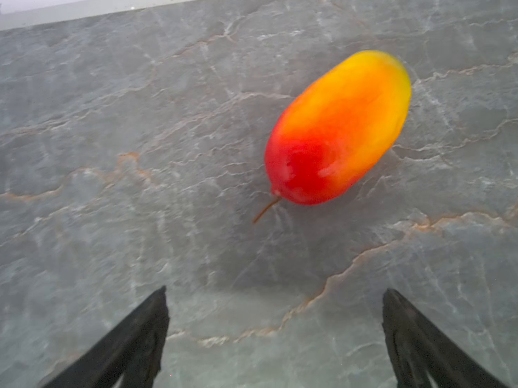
(1) from the fingertips, is the small red-orange-yellow mango-like fruit under 150 mm away
True or false?
Solution: True.
